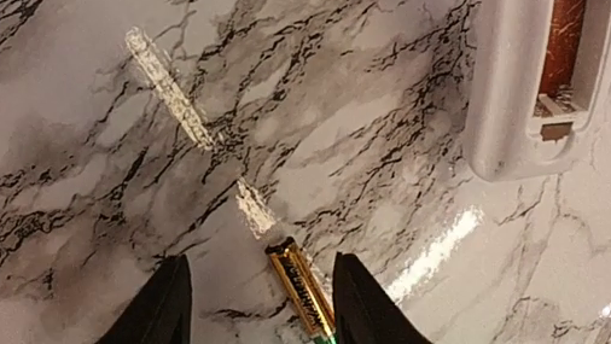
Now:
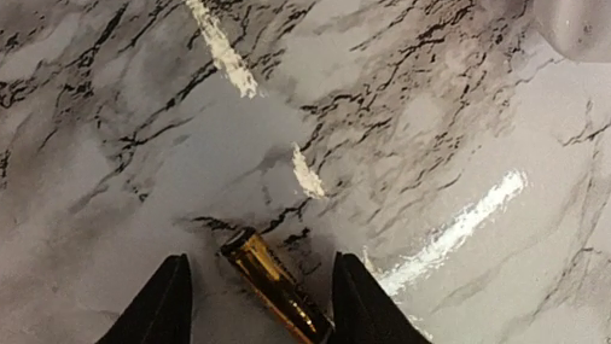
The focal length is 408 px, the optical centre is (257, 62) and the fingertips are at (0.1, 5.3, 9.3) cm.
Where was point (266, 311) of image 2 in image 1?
out of view
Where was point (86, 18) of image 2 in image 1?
[112, 159]
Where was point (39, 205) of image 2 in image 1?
[85, 311]
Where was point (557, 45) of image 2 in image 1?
[478, 173]
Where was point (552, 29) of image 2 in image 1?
[473, 163]
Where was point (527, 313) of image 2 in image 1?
out of view
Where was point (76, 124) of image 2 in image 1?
[113, 246]
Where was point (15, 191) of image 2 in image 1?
[61, 301]
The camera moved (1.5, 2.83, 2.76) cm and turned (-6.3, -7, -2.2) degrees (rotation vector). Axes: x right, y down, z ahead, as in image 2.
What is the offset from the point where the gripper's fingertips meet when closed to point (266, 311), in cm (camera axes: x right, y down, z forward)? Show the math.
Match in image 1: out of view, so can't triangulate
Depth ≈ 9.4 cm
Right of the camera ≈ 0.2 cm
Down from the camera ≈ 6.6 cm
From the fingertips = (right, down, depth) − fingertips = (0.2, 6.6, 9.4) − (0.1, 5.3, 9.3) = (0.1, 1.3, 0.1) cm
Would the fingertips close on that exact spot? maybe
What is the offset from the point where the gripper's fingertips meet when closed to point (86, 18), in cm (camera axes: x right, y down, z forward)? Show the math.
Match in image 1: (112, 159)
Lens distortion: too large to triangulate
Depth ≈ 10.7 cm
Right of the camera ≈ -4.8 cm
Down from the camera ≈ -1.2 cm
From the fingertips = (right, down, depth) − fingertips = (-4.8, -1.2, 10.7) − (0.1, 5.3, 9.3) = (-4.9, -6.5, 1.4) cm
Would the fingertips close on that exact spot? no
